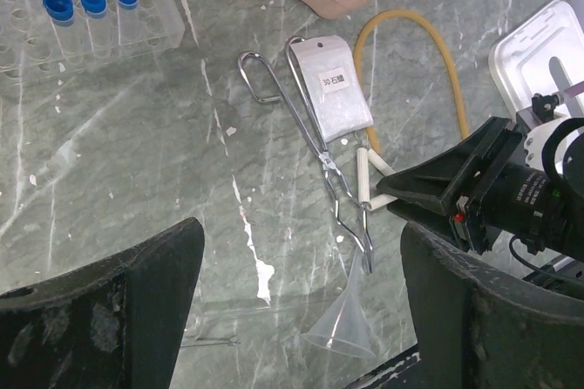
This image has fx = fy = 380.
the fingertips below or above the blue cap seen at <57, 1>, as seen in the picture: below
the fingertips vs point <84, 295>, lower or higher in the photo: higher
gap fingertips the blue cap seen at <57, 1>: 17.9 centimetres
